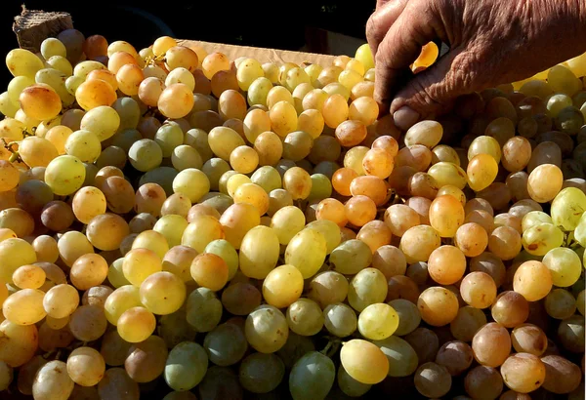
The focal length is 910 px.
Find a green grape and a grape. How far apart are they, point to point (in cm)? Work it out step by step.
Green grape: pixel (259, 254), depth: about 40.4 cm
Grape: pixel (364, 361), depth: about 37.6 cm
Offset across the image: about 6.2 cm
Depth offset = 40.4 - 37.6 = 2.8 cm
Distance = sqrt(offset across the image^2 + depth offset^2) = sqrt(6.2^2 + 2.8^2) = 6.8 cm
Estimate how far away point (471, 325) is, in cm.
40.4
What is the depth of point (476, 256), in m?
0.426
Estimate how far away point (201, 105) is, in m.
0.511
